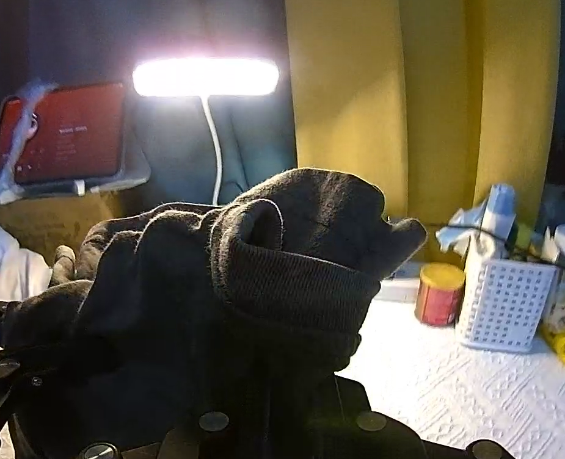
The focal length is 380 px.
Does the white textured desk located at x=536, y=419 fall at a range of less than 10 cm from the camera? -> No.
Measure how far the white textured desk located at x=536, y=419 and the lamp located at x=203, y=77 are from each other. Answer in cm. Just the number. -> 47.9
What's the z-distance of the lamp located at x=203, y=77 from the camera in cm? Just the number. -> 37.0
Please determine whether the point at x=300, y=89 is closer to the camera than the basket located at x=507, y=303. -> No.
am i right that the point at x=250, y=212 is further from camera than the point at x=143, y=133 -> No.
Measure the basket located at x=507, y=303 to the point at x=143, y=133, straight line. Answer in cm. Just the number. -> 54.9
